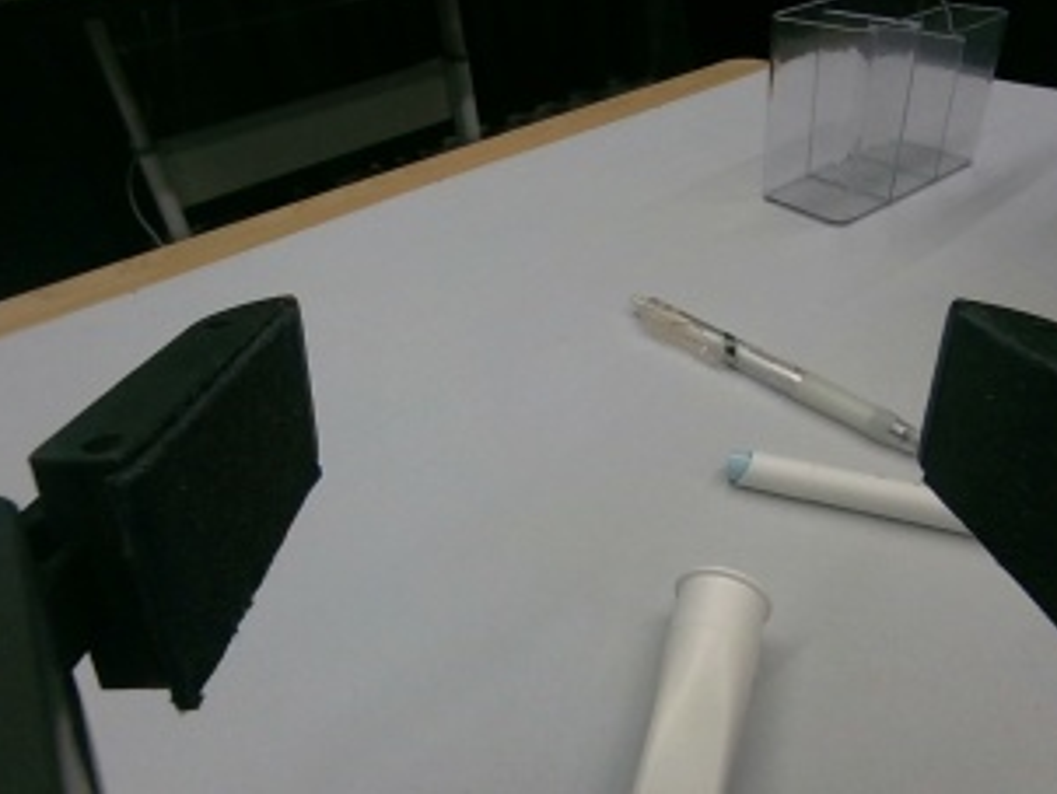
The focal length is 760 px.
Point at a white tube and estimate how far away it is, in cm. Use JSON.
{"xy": [708, 659], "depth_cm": 18.8}
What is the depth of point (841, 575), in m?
0.23
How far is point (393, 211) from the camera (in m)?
0.49
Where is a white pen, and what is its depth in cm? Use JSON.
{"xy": [680, 330], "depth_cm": 33.9}
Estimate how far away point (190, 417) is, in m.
0.07
